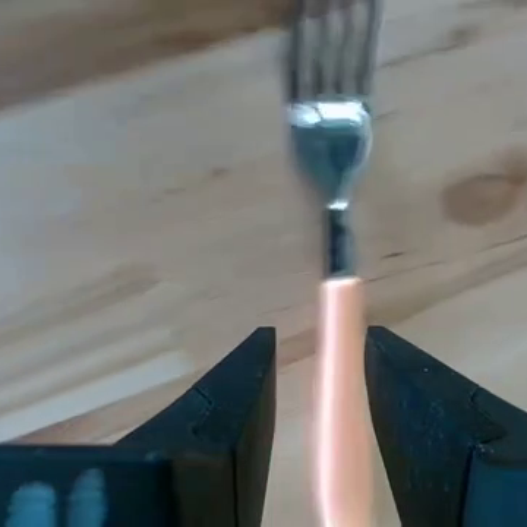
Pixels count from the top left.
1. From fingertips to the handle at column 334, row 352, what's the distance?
48 millimeters
